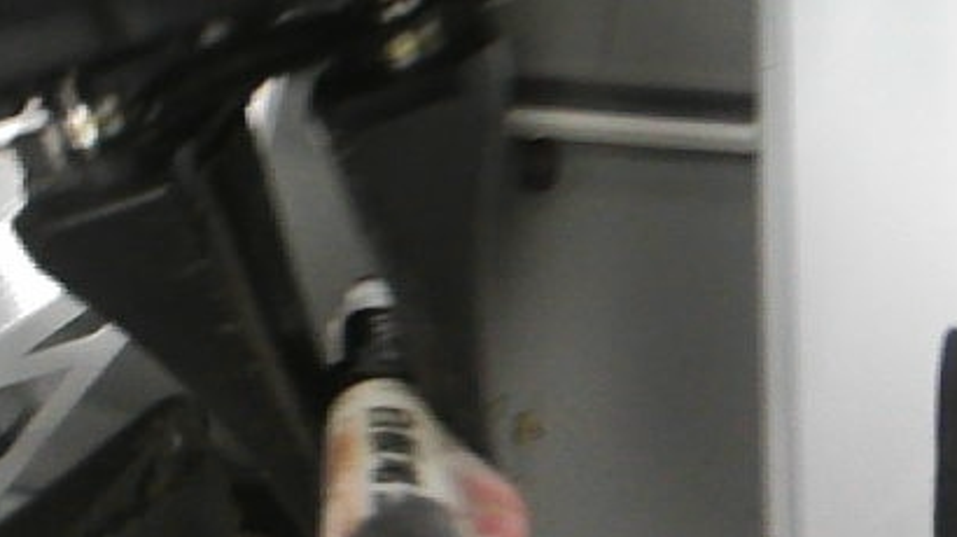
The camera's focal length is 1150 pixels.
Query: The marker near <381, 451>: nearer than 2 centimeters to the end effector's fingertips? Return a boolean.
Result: False
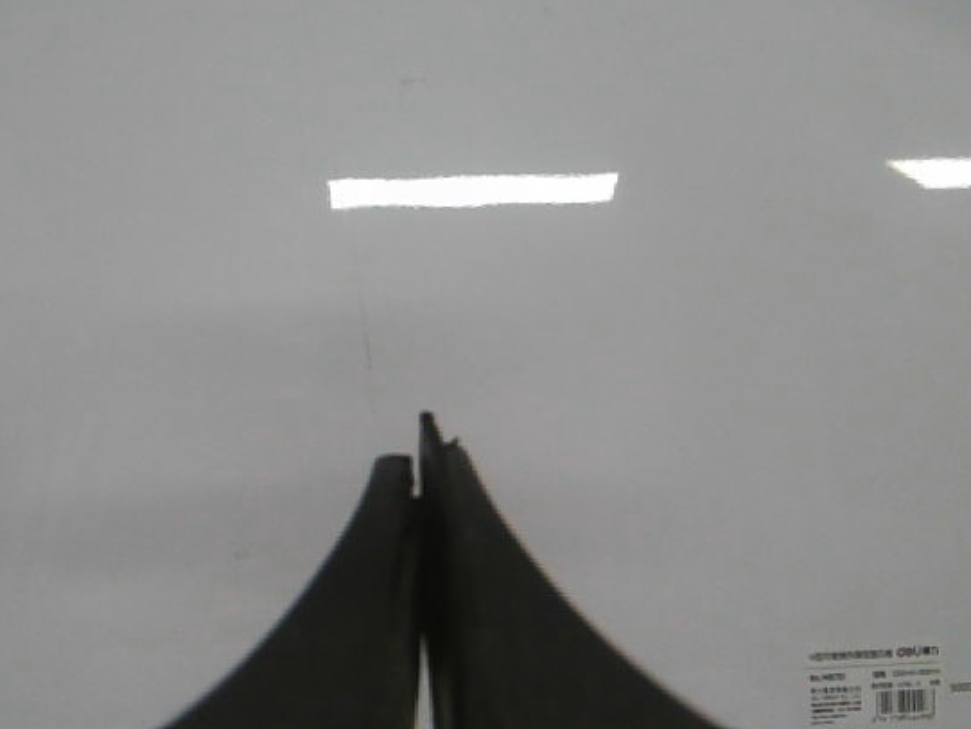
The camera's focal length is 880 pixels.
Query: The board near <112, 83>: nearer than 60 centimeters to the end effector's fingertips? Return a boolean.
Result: True
